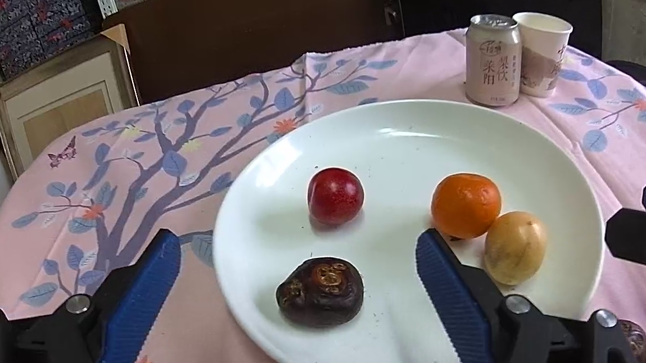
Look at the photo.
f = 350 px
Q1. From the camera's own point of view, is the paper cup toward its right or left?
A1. right

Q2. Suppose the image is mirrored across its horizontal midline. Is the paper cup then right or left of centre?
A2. right

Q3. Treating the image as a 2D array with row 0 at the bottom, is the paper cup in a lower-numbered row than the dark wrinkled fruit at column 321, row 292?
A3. no

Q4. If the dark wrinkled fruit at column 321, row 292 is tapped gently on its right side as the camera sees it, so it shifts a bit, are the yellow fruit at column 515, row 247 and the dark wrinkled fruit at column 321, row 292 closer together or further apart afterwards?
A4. further apart

